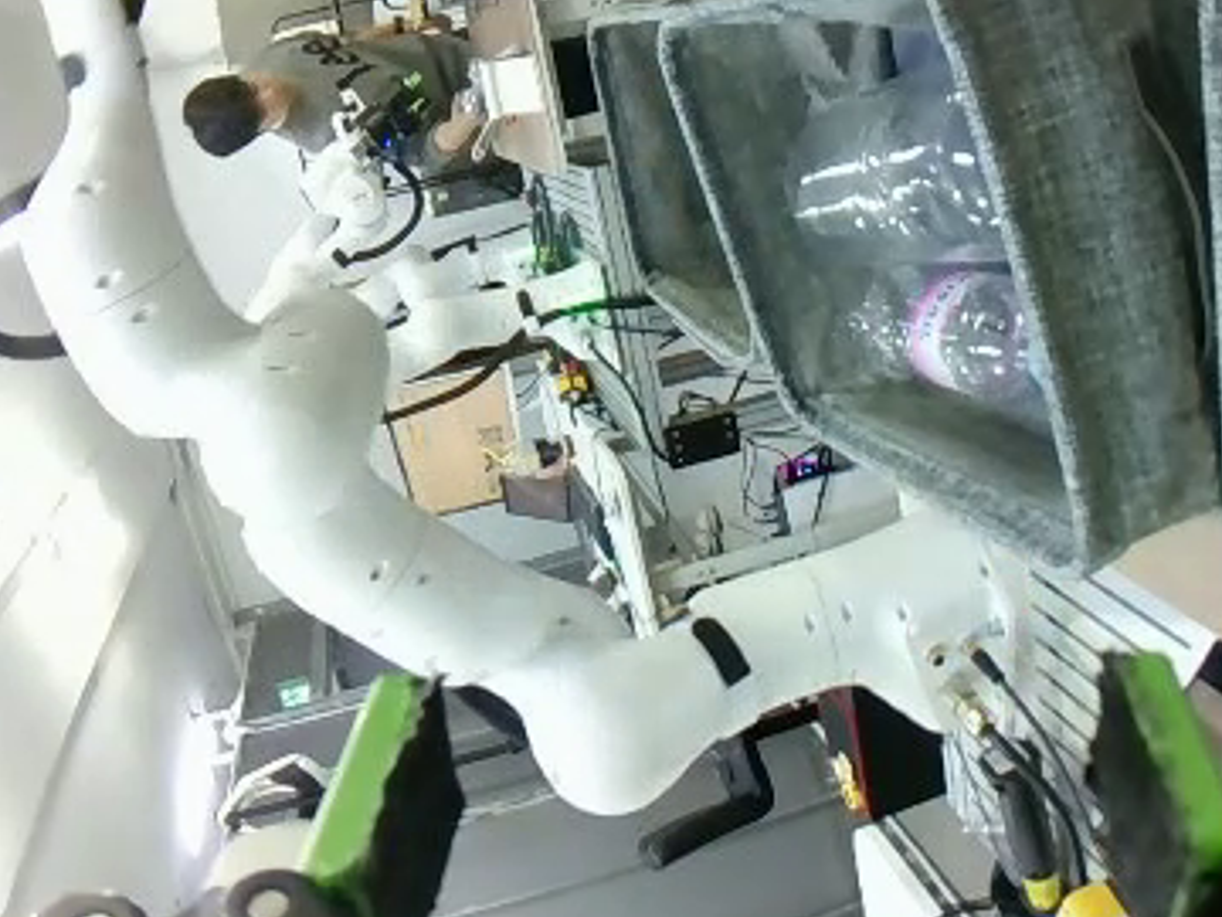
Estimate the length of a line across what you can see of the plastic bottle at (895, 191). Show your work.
True size: about 8.2 cm
Opposite edges: (888, 86), (901, 262)
Size in pixels = sqrt((901 - 888)^2 + (262 - 86)^2) = 176 px
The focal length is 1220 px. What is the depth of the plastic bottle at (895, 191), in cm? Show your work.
Depth = focal length * true size / size in pixels = 1220 * 8.2 / 176 = 56.8 cm
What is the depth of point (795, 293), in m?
0.642
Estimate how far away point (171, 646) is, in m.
4.741
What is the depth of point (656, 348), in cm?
238.4
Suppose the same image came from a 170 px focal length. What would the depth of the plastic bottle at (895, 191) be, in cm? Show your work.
Depth = focal length * true size / size in pixels = 170 * 8.2 / 176 = 7.9 cm
